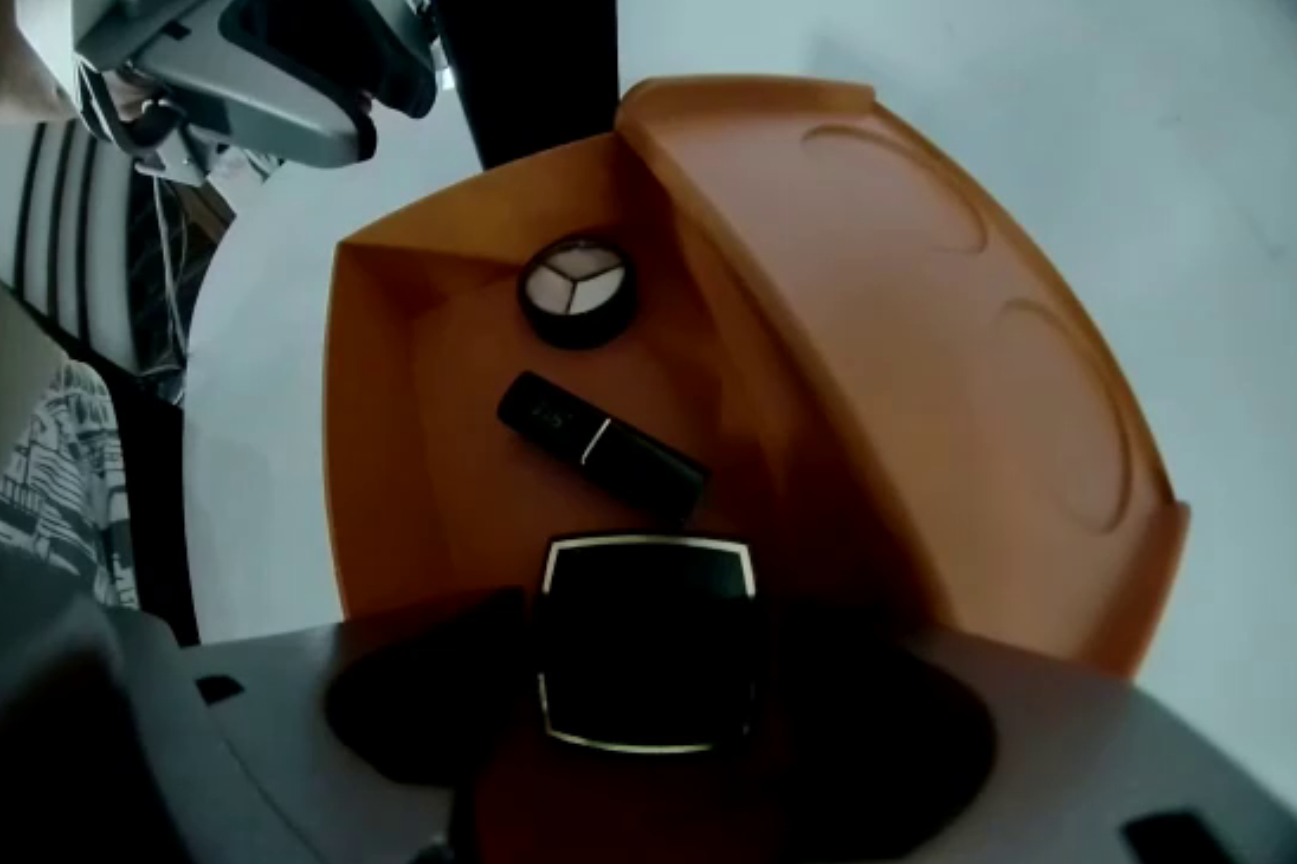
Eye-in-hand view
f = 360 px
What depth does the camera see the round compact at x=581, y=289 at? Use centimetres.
13.8
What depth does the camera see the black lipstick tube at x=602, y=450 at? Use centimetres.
11.0
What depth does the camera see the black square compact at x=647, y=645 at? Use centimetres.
9.4
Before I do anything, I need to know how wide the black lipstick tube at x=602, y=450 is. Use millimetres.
20
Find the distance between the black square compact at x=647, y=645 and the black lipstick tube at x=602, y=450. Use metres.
0.059
